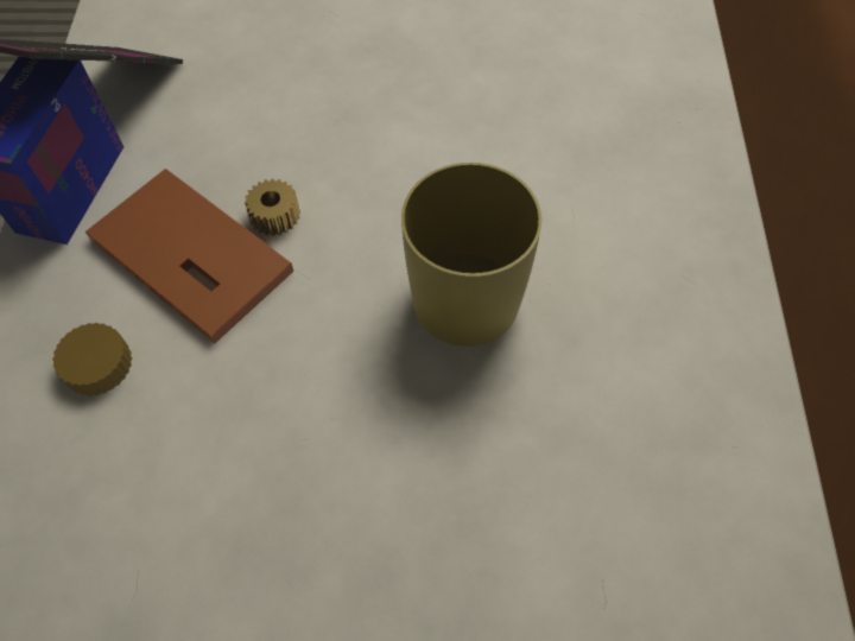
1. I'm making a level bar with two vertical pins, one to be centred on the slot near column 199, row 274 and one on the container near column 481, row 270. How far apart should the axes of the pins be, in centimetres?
19 cm
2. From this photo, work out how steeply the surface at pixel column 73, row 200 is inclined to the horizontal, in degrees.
90°
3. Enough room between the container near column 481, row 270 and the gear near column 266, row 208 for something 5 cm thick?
Yes
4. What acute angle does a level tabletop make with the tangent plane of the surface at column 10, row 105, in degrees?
0°
